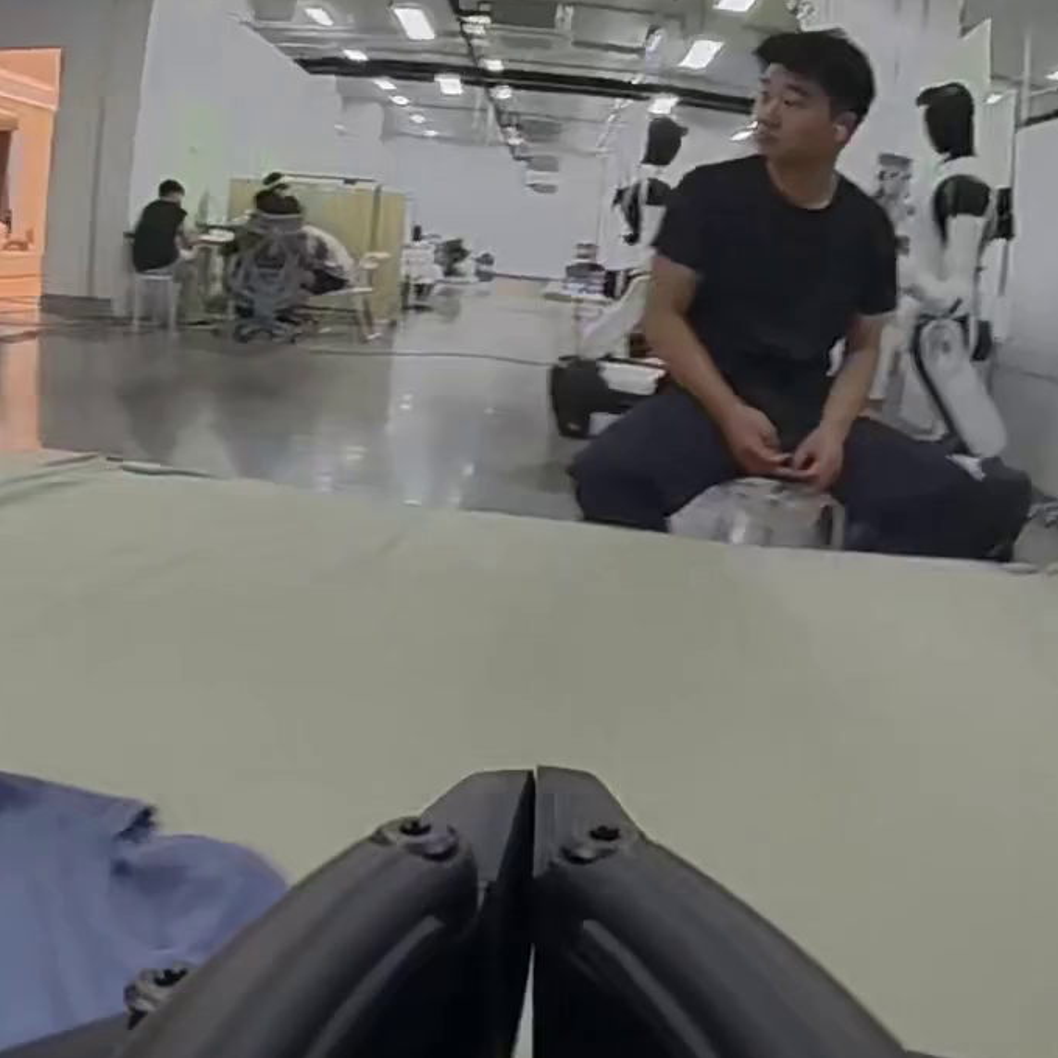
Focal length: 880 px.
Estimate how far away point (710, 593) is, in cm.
95.7
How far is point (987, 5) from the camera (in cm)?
623.8
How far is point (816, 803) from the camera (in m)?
0.542
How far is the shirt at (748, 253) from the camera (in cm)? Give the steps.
Actual size: about 42.7 cm
Endpoints: (673, 196), (849, 330)
Size in pixels = sqrt((849 - 673)^2 + (330 - 196)^2) = 221 px
Distance from the camera = focal length * actual size / size in pixels = 880 * 42.7 / 221 = 170.0 cm
